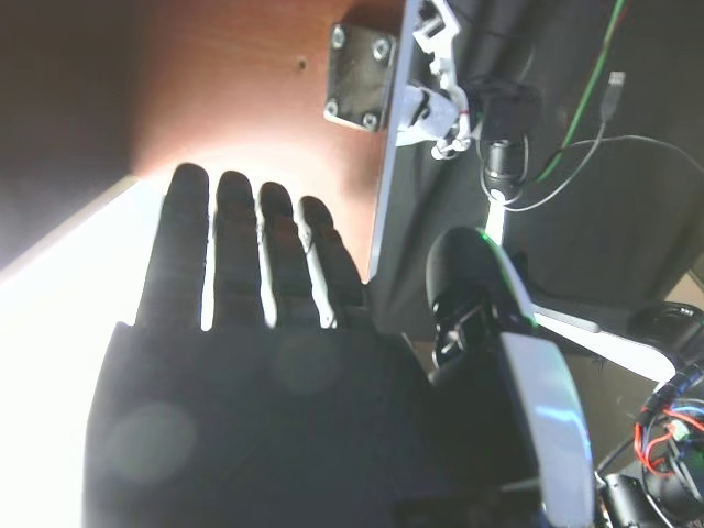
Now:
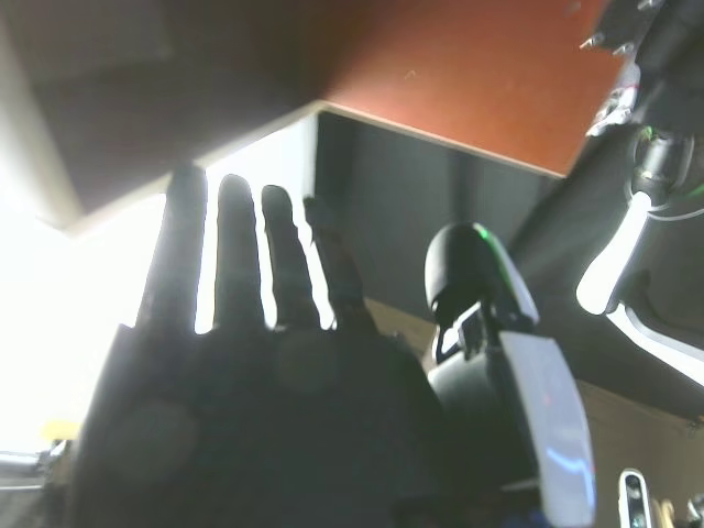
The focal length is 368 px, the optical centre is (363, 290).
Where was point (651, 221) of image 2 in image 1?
[509, 213]
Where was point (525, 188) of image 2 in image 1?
[407, 192]
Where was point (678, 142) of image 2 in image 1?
[513, 142]
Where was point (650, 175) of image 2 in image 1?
[496, 175]
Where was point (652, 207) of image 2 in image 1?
[507, 201]
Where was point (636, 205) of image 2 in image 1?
[494, 200]
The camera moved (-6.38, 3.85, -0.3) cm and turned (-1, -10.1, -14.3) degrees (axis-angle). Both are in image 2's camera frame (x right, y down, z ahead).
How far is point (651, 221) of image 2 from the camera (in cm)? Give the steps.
Same point in image 1: (509, 213)
Lens distortion: too large to triangulate
Depth ≈ 47.2 cm
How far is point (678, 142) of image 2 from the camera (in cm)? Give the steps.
Same point in image 1: (513, 142)
Lens distortion: too large to triangulate
Depth ≈ 40.2 cm
